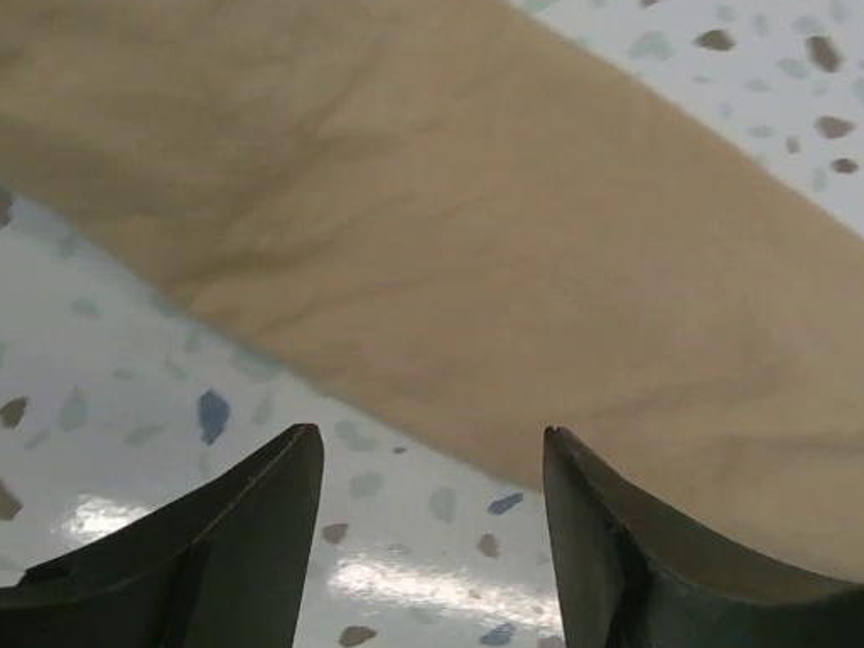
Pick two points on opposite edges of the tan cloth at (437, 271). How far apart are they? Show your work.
True span ≈ 19.2 cm
Edge pixels: (351, 400), (583, 53)
Span in pixels = √((583 − 351)² + (400 − 53)²) = 417 px
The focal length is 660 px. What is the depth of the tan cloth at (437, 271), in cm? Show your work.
Depth = focal length × true span / span in pixels = 660 × 19.2 / 417 = 30.4 cm
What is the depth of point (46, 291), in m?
0.257
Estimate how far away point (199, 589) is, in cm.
7.8
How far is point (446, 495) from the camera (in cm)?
28.5
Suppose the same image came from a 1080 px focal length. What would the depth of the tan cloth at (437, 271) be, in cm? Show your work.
Depth = focal length × true span / span in pixels = 1080 × 19.2 / 417 = 49.7 cm
